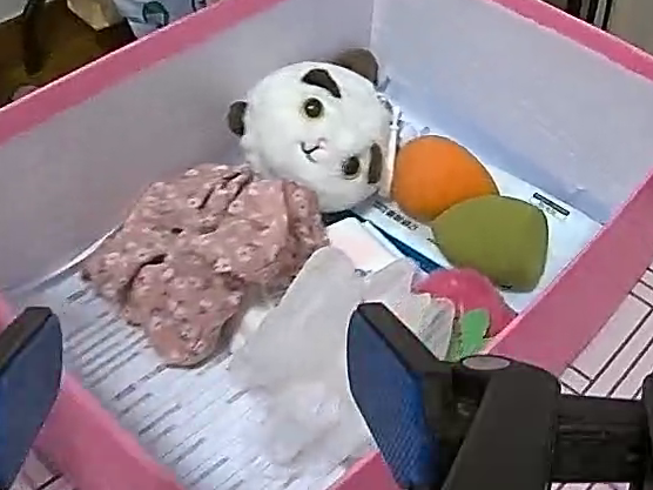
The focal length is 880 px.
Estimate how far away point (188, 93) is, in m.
0.420
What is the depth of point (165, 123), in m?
0.417
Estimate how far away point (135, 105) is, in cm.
39.7
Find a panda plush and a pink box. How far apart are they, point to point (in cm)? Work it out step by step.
Panda plush: pixel (315, 126), depth ≈ 40.3 cm
Pink box: pixel (543, 94), depth ≈ 41.8 cm
Gap in the image plane ≈ 12.1 cm
Depth gap = 41.8 - 40.3 = 1.5 cm
Straight-line distance = √(gap in the image plane² + depth gap²) = √(12.1² + 1.5²) = 12.2 cm
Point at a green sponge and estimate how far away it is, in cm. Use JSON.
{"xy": [497, 237], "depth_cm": 37.6}
